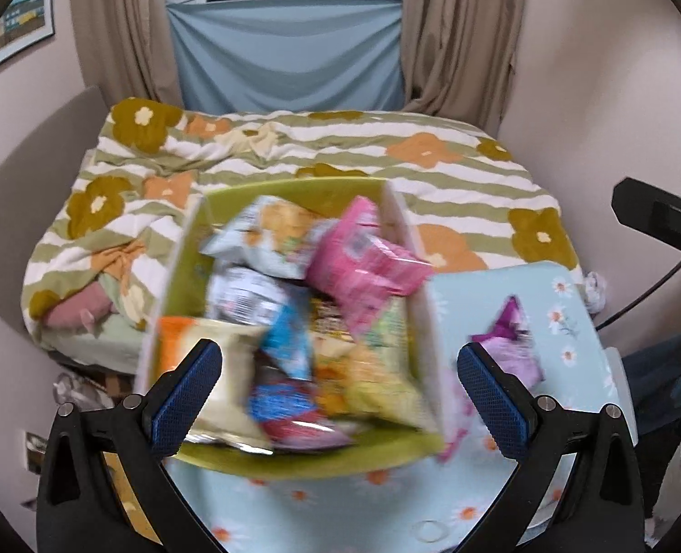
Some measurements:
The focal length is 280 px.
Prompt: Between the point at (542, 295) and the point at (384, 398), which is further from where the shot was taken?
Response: point at (542, 295)

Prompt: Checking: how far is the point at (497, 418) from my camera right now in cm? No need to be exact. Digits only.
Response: 7

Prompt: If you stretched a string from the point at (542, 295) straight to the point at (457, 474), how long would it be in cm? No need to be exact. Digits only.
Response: 32

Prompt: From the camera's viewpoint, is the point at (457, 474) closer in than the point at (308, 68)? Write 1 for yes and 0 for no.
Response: 1

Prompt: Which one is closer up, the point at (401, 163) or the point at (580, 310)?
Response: point at (580, 310)

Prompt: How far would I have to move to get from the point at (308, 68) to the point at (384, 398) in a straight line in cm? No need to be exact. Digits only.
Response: 148

